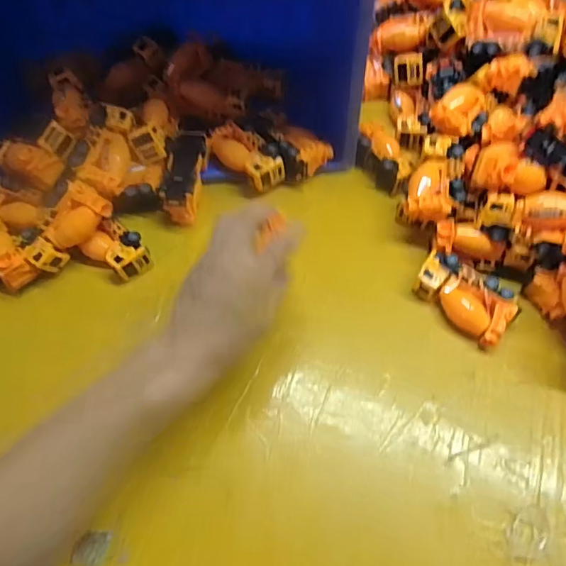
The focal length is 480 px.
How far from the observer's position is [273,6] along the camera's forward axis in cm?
68.0

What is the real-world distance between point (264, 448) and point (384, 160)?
14.18 inches

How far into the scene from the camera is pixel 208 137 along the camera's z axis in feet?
1.97

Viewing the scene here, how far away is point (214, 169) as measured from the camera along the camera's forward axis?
24.13 inches

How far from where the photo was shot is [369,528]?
40.8 cm

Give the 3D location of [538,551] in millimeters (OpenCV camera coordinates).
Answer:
(209, 219, 390)

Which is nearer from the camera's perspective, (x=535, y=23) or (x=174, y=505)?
(x=174, y=505)

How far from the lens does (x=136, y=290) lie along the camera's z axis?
544mm

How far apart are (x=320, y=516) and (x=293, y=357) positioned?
147mm

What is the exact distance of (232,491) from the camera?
1.394 ft

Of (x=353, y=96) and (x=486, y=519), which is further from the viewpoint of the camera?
(x=353, y=96)

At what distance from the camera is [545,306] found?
0.49 m

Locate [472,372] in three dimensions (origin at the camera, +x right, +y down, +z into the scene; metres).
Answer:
(0.188, 0.088, 0.472)

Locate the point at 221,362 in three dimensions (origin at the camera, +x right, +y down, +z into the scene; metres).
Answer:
(-0.049, 0.064, 0.383)

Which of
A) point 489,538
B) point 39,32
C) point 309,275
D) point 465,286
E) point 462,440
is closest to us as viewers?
point 489,538

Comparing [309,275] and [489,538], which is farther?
[309,275]

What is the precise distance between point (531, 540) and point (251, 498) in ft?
0.78

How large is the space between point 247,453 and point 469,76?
0.50 metres

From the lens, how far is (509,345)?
1.599ft

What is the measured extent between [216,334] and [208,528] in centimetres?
17.3

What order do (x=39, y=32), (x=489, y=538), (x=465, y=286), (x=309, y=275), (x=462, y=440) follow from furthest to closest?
(x=39, y=32) → (x=309, y=275) → (x=465, y=286) → (x=462, y=440) → (x=489, y=538)

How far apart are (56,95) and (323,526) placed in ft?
1.78

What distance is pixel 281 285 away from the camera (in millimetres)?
423
